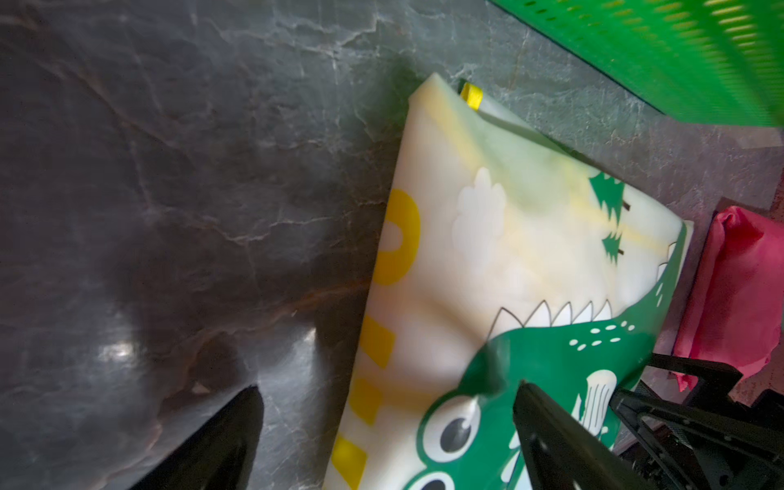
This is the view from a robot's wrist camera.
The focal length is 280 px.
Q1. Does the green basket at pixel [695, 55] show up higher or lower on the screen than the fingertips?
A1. Higher

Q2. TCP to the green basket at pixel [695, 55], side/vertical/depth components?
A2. Right 13.6 centimeters / up 10.3 centimeters / forward 8.2 centimeters

